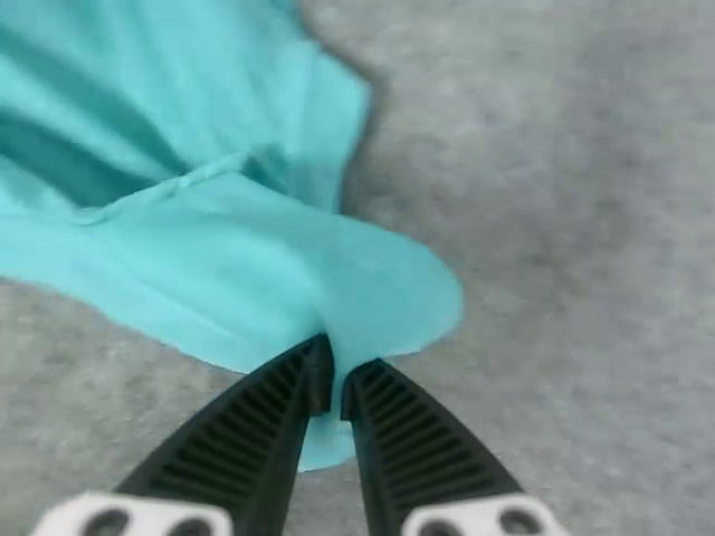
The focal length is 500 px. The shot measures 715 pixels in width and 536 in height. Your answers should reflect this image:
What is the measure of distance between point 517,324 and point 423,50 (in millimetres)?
131

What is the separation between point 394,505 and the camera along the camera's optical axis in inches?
3.14

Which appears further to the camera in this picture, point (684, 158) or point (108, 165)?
point (684, 158)

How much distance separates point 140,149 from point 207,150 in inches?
0.87

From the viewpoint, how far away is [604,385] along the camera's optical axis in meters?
0.259

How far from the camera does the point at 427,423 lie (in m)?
0.099

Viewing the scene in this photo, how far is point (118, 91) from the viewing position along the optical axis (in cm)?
17.3

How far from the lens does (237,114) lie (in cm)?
18.0

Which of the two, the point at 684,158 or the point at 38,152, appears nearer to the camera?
the point at 38,152

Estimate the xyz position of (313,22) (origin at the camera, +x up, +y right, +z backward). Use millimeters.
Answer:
(95, -21, -195)

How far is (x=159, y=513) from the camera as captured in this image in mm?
70

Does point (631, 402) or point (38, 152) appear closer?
point (38, 152)

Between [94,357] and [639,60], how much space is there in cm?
26.8

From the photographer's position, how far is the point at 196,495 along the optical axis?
0.078 metres

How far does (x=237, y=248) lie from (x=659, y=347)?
8.81 inches

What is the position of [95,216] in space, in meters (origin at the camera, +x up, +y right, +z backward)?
(0.016, -0.085, -0.158)

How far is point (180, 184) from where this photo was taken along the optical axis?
0.528ft

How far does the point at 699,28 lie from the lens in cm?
22.7

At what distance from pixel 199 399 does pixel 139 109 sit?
12.2cm

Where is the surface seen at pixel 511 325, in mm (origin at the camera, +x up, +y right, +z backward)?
(-27, 68, -242)

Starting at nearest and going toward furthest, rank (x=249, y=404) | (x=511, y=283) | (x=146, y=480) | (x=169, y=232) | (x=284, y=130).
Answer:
1. (x=146, y=480)
2. (x=249, y=404)
3. (x=169, y=232)
4. (x=284, y=130)
5. (x=511, y=283)

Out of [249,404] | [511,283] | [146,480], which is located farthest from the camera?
[511,283]

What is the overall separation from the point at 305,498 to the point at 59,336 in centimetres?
13.2
